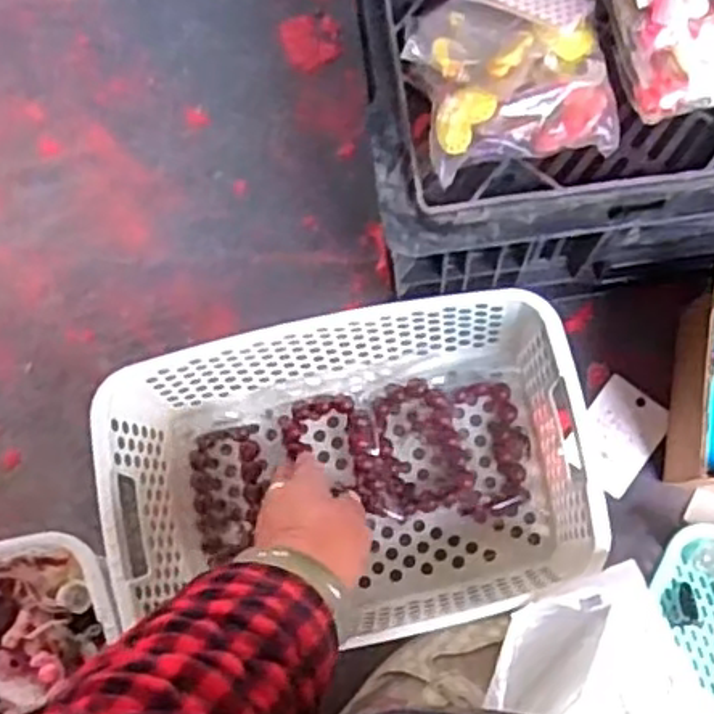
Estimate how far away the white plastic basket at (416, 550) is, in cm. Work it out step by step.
Endpoints: (99, 525), (590, 426)
True size ≈ 33.0 cm
Apparent size = √((590 - 99)² + (525 - 426)²) = 501 px
Focal length ≈ 900 px
Depth = focal length × true size / apparent size = 900 × 33.0 / 501 = 59.3 cm
